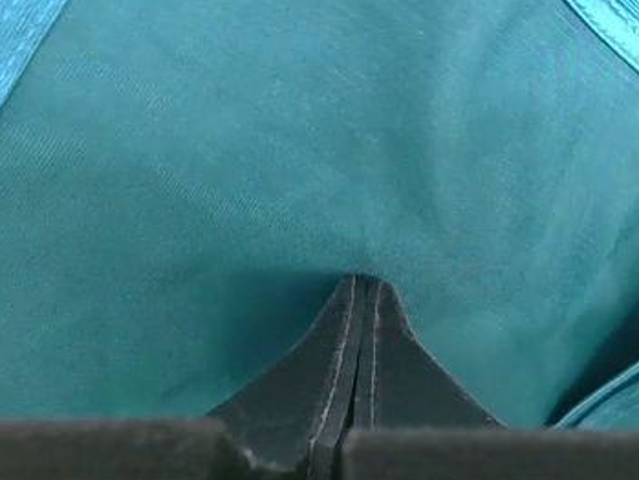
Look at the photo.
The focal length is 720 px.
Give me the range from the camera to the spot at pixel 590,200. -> 0.155 m
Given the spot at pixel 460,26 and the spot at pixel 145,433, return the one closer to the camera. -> the spot at pixel 145,433
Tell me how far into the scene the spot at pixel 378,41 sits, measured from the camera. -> 0.133 m
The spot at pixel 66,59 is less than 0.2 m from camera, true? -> yep
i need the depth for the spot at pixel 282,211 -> 0.143 m
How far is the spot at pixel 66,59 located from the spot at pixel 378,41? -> 0.055 m
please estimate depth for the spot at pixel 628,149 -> 0.152 m
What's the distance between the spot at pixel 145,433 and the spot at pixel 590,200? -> 0.139 m
